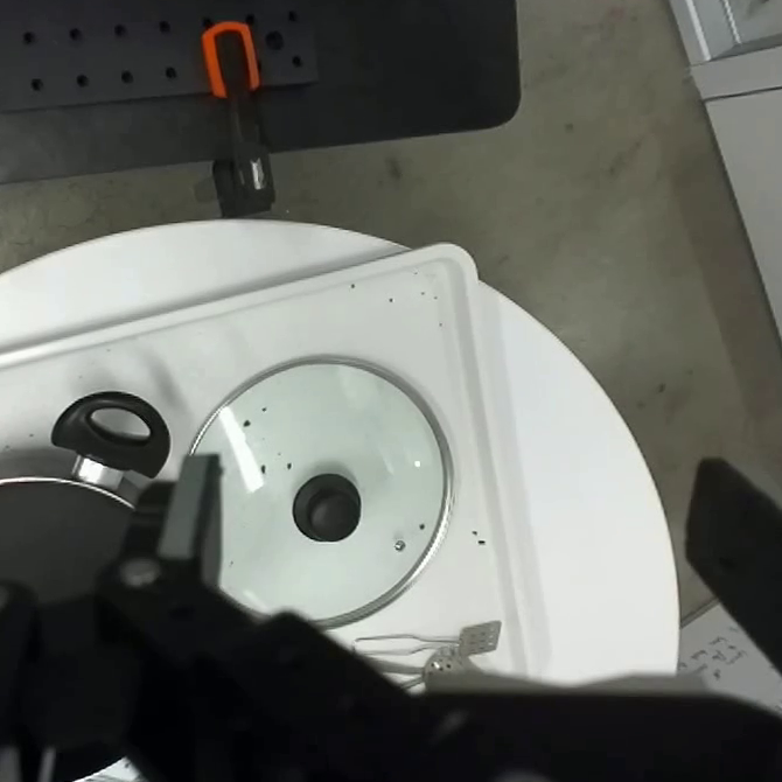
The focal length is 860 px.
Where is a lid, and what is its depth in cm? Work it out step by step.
Position in the image: (322, 437)
Endpoints: (302, 362), (353, 618)
Apparent size = sqrt((353 - 302)^2 + (618 - 362)^2) = 261 px
True size: about 24.2 cm
Depth = focal length * true size / apparent size = 860 * 24.2 / 261 = 79.7 cm
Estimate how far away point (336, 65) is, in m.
0.671
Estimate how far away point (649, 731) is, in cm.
9.1
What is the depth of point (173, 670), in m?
0.099
